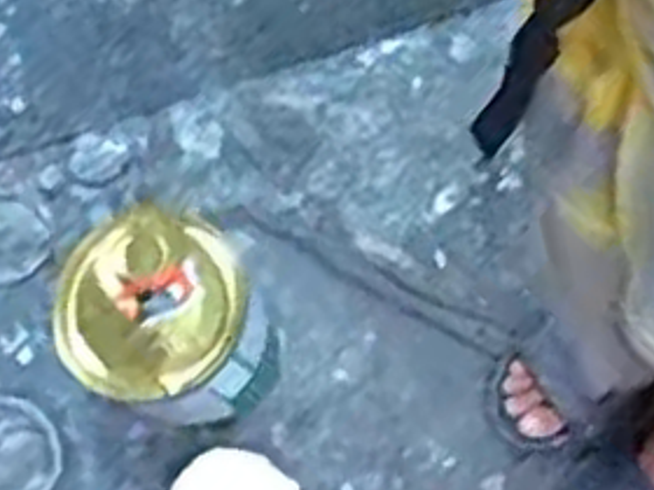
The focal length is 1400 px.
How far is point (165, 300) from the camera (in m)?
1.171
